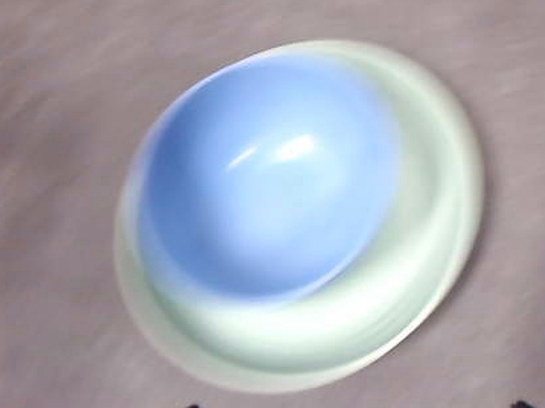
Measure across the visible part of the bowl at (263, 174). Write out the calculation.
Physical span ≈ 13.6 cm
Edge pixels: (264, 56), (264, 301)
Span in pixels = 301 - 56 = 245 px
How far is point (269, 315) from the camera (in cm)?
34.4
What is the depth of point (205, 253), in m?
0.339
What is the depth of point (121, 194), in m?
0.389
